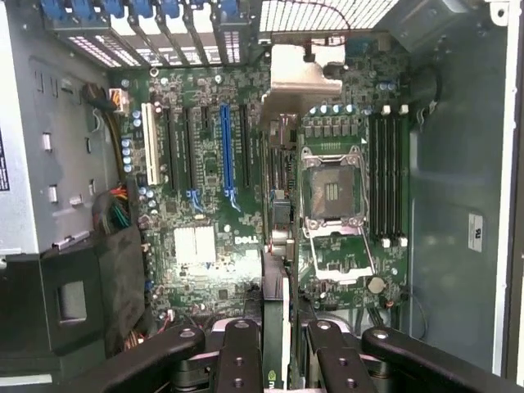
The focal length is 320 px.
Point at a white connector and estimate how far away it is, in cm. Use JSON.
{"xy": [150, 143], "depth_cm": 34.3}
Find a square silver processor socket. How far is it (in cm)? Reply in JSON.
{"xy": [332, 192], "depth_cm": 36.8}
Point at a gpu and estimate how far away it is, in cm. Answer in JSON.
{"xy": [277, 310], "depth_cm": 12.7}
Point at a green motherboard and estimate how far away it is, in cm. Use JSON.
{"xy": [205, 271], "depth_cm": 37.4}
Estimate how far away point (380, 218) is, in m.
0.372
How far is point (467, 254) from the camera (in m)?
0.274
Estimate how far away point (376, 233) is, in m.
0.375
